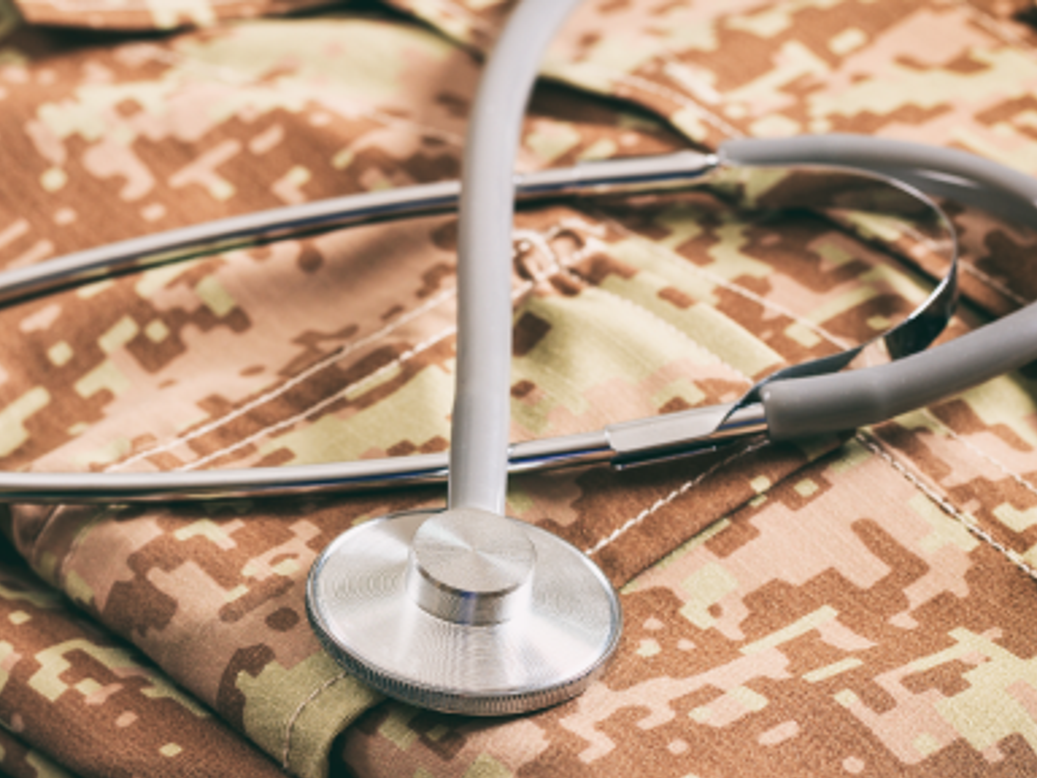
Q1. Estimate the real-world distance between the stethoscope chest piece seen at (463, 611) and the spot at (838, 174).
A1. About 0.135m, straight-line.

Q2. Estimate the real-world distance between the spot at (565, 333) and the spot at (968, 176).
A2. About 0.080m, straight-line.

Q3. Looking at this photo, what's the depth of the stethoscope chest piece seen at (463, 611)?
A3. Depth: 0.243m.

